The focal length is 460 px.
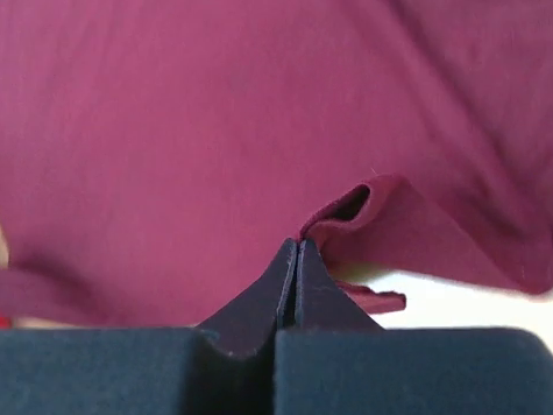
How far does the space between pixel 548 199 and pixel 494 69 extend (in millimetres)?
82

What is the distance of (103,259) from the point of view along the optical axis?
18.15 inches

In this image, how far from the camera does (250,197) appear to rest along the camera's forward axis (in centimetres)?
35.7

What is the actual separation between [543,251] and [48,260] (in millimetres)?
474

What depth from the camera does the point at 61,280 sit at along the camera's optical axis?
1.612ft

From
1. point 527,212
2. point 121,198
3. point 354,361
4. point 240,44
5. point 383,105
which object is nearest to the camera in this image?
point 354,361

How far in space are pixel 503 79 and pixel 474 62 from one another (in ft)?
0.07

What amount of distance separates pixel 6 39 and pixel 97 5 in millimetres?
140

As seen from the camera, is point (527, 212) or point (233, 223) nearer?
point (527, 212)

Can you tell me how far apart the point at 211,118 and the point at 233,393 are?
329 millimetres

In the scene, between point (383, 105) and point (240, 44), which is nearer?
point (383, 105)

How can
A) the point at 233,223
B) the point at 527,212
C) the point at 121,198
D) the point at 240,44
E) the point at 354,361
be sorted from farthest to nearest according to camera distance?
the point at 121,198, the point at 233,223, the point at 240,44, the point at 527,212, the point at 354,361

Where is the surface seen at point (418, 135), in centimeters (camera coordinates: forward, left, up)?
(28.1, -9.0, 4.5)

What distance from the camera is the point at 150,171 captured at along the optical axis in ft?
1.34

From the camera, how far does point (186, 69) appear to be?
36.8 centimetres

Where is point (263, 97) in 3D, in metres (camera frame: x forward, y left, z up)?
(0.336, 0.009, 0.081)

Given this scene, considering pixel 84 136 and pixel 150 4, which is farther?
pixel 84 136

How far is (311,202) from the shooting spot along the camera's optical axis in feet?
1.08

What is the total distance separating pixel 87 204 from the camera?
0.46 m

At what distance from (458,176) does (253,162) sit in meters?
0.15

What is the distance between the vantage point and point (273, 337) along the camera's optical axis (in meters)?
0.07

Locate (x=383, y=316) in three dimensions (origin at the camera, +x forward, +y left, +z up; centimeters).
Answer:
(31.7, -7.5, -7.6)

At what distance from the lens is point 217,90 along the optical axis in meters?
0.36
